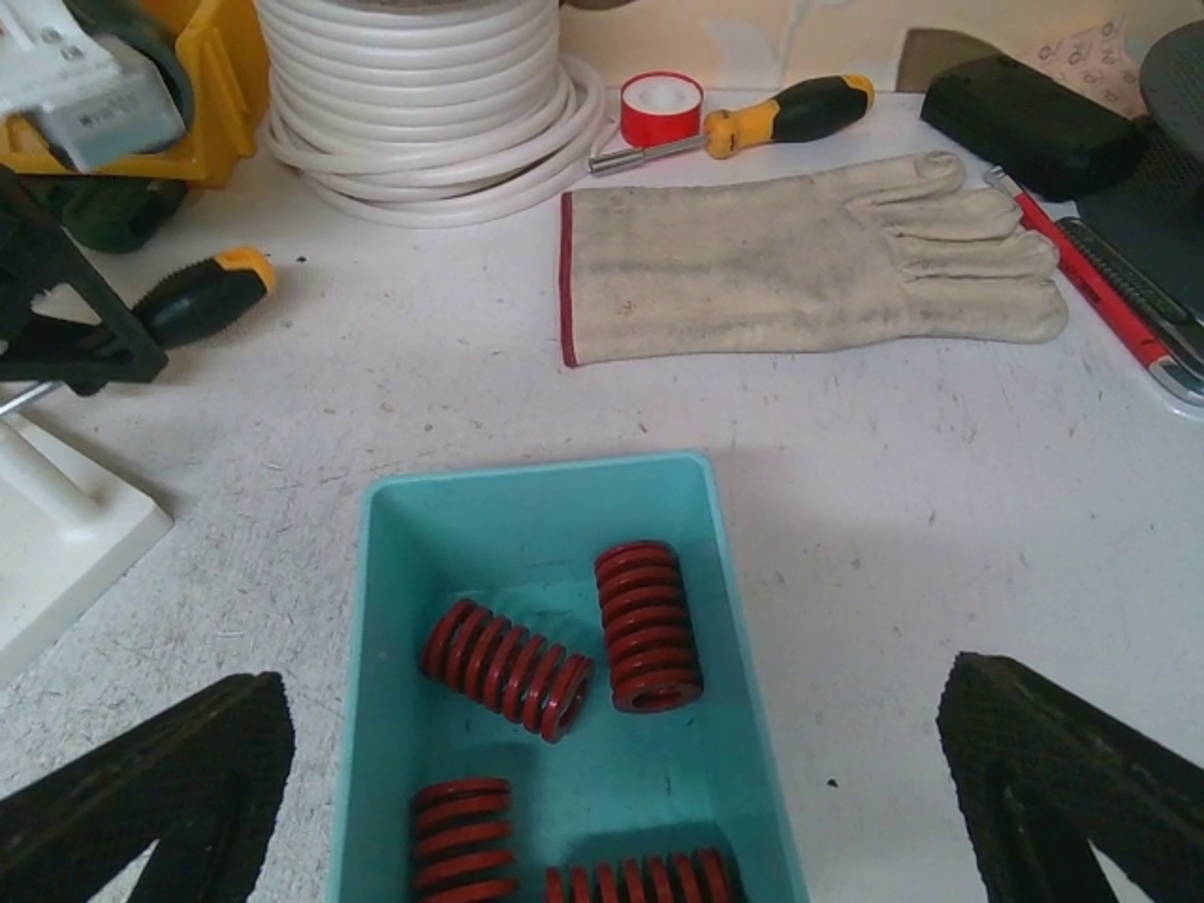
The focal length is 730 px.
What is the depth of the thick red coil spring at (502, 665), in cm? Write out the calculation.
Physical size ≈ 5.5 cm
Opposite edges: (433, 631), (583, 706)
Size in the image = √((583 − 433)² + (706 − 631)²) = 168 px
Depth = focal length × physical size ÷ size in the image = 730 × 5.5 ÷ 168 = 23.9 cm
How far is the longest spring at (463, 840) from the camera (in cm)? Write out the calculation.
Physical size ≈ 2.7 cm
Opposite edges: (415, 845), (509, 837)
Size in the image = √((509 − 415)² + (845 − 837)²) = 94 px
Depth = focal length × physical size ÷ size in the image = 730 × 2.7 ÷ 94 = 21.0 cm
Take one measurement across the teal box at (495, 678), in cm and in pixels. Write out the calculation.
Physical size ≈ 10.6 cm
Opposite edges: (350, 678), (755, 678)
Size in the image = 755 − 350 = 405 px
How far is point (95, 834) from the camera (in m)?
0.06
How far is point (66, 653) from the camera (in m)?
0.26
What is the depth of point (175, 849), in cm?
8.2
